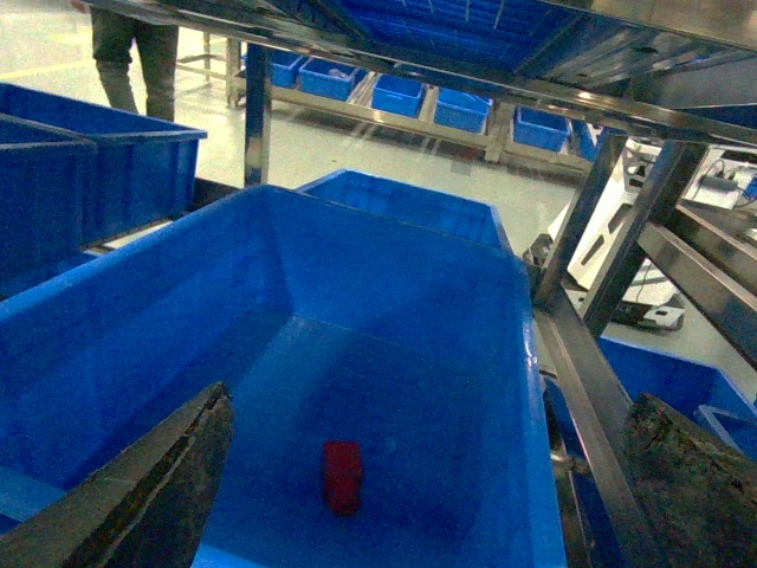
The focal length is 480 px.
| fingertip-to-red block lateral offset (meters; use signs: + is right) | -0.047 |
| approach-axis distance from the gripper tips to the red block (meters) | 0.194 |
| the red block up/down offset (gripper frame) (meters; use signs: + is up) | -0.250 |
